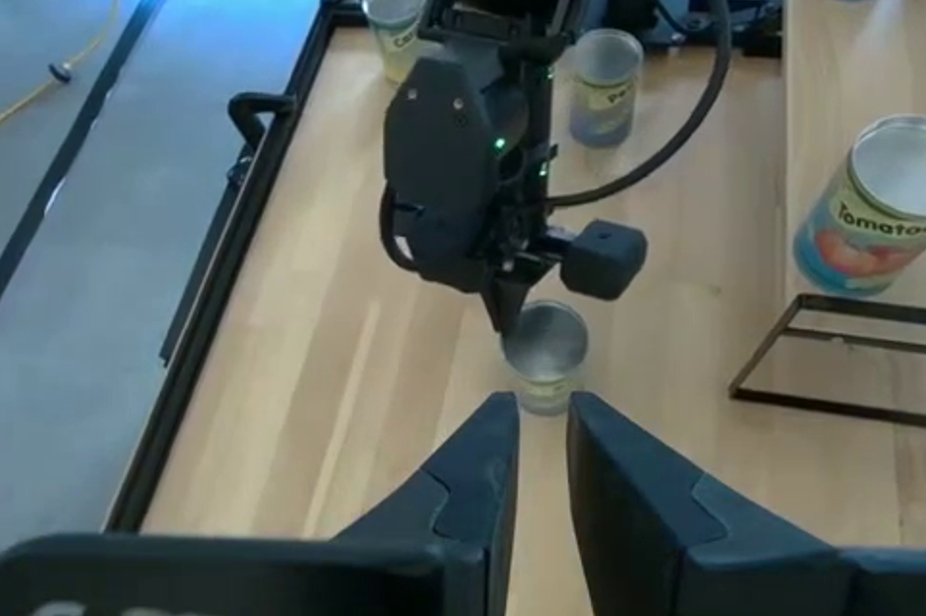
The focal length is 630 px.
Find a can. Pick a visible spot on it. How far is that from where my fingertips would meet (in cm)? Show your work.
Where the fingertips would meet: at (538, 422), depth ≈ 11.0 cm
Can: at (909, 179), depth ≈ 33.6 cm
Ahead = object depth − fingertip depth = 33.6 − 11.0 = 22.6 cm
Right of the fingertips ≈ 22.4 cm
Down from the fingertips ≈ -9.2 cm
Total distance = √(ahead² + right² + down²) = √(22.6² + 22.4² + (-9.2)²) = 33.1 cm
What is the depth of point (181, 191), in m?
1.761
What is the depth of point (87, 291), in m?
1.646
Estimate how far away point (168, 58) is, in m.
2.020
